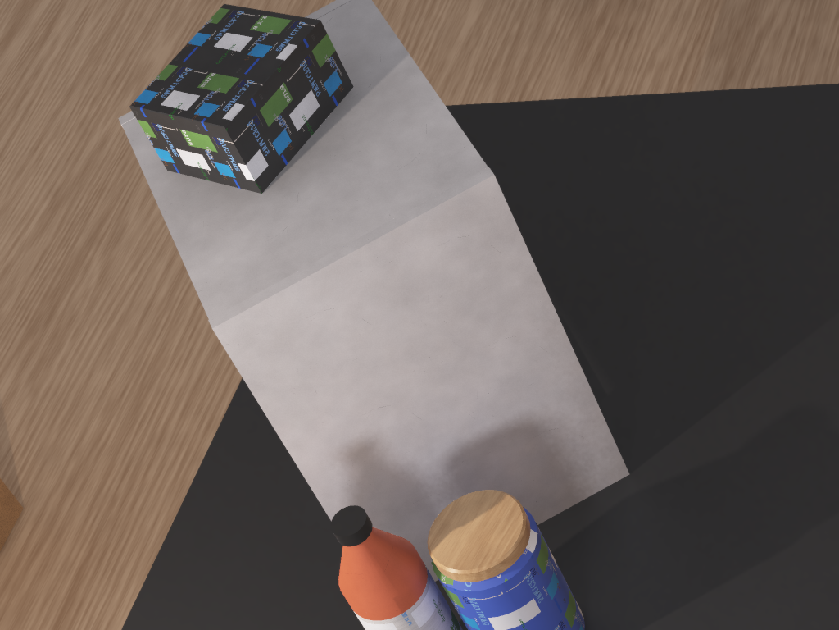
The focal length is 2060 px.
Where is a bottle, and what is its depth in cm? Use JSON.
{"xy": [387, 578], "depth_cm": 160.7}
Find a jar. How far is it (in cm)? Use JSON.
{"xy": [500, 566], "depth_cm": 159.4}
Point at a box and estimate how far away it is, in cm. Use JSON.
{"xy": [242, 97], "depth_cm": 162.9}
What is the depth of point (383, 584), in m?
1.607
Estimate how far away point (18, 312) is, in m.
3.353
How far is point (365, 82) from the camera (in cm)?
171.4
